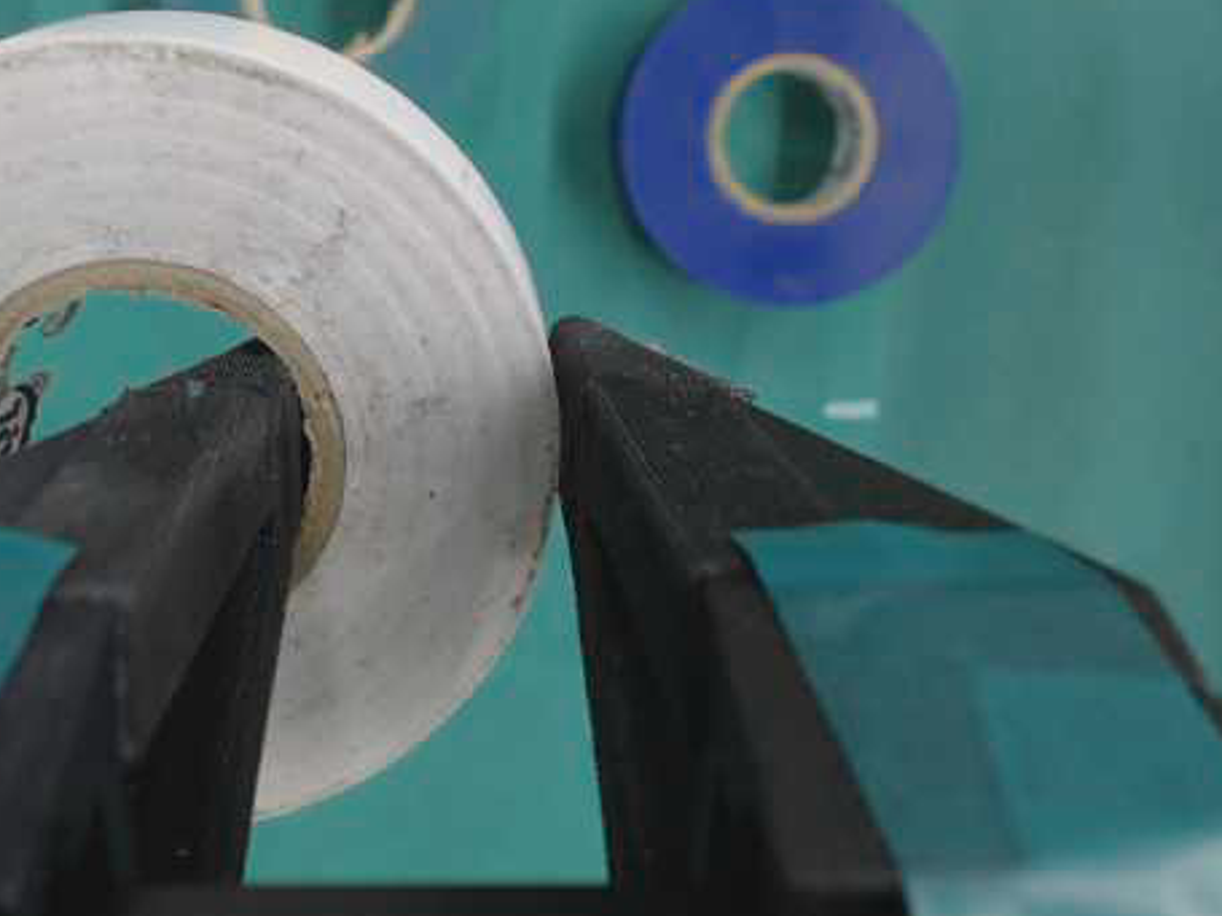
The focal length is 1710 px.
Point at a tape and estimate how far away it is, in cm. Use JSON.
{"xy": [820, 28], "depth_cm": 37.8}
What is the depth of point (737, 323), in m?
0.40
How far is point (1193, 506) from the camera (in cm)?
41.2
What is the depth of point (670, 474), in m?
0.10
